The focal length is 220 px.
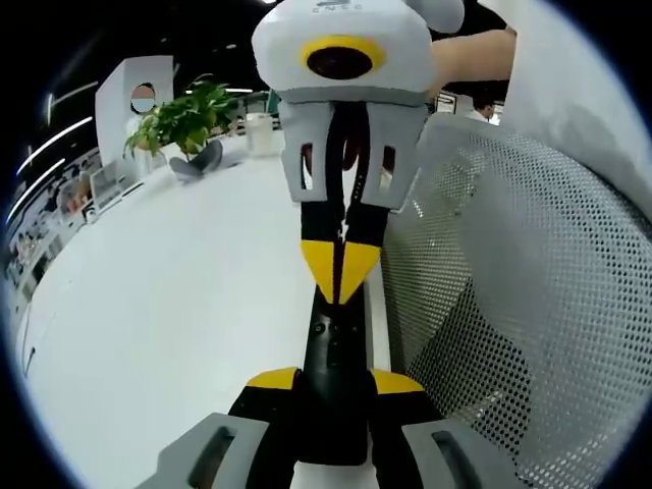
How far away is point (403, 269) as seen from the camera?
0.214 meters

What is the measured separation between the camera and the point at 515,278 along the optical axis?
0.403ft

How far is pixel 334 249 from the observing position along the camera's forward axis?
125 millimetres

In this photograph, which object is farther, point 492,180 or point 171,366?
point 492,180

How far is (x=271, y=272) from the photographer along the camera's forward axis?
19.9 cm

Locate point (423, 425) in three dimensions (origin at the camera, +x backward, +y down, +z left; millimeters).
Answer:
(-51, 52, -28)

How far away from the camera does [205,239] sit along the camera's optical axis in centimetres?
24.4

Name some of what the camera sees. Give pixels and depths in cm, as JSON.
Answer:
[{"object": "slim black rectangular remote control", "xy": [334, 382], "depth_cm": 10.2}, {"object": "green leafy potted plant", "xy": [183, 120], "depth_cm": 38.7}]

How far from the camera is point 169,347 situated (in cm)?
12.9

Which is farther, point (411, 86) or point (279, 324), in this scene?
point (279, 324)

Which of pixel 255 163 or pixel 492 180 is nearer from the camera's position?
pixel 492 180

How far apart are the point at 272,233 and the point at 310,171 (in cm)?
15.0

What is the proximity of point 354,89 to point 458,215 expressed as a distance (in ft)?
0.523

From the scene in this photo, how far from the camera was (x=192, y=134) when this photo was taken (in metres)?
0.434

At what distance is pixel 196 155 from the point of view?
0.490 meters

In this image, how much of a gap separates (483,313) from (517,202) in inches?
3.80

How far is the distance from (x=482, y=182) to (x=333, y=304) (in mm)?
175

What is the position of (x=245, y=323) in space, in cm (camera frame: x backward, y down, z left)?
(-15.5, 4.8, 7.3)
